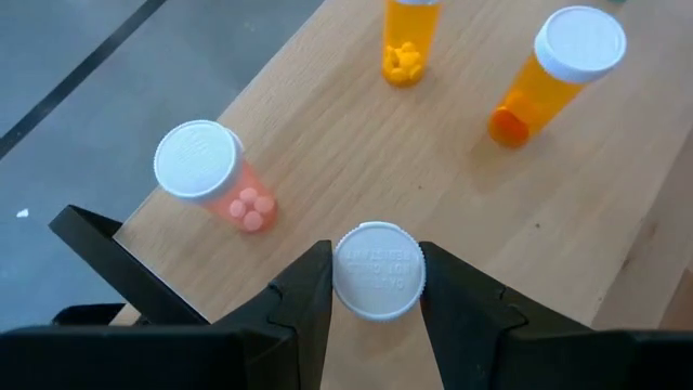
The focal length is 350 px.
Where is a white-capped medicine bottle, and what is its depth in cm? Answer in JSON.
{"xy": [377, 269], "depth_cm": 9.1}
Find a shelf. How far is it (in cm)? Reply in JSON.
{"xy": [466, 163], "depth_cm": 16.1}
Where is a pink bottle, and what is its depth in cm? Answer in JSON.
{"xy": [206, 172], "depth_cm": 10.5}
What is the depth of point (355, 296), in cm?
9.0
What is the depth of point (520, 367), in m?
0.06
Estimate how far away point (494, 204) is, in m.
0.15
